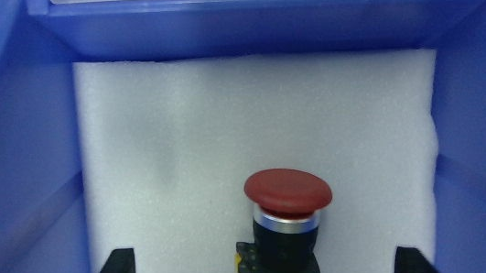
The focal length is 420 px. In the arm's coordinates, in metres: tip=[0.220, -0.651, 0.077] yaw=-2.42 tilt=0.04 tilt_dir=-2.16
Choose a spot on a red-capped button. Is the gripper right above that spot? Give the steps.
Red-capped button: at (287, 235)
Spot straight below the gripper: (263, 233)
Gap right in the picture ≈ 0.011 m
Gap up in the picture ≈ 0.000 m
Picture right, in the arm's axes = (cos(yaw), sin(yaw)) = (cos(-2.42), sin(-2.42)) = (-0.751, -0.661)
Picture up, in the arm's axes = (-sin(yaw), cos(yaw)) = (0.661, -0.751)
Move = gap right * picture right + gap up * picture up = 0.011 * (-0.751, -0.661) + 0.000 * (0.661, -0.751) = (-0.008, -0.007) m
New position = tip + move = (0.220, -0.651) + (-0.008, -0.007) = (0.212, -0.658) m
Length of the move = sqrt((-0.008)^2 + (-0.007)^2) = 0.011 m
Lined up (within 0.02 m)? 0.011 < 0.02, so yes
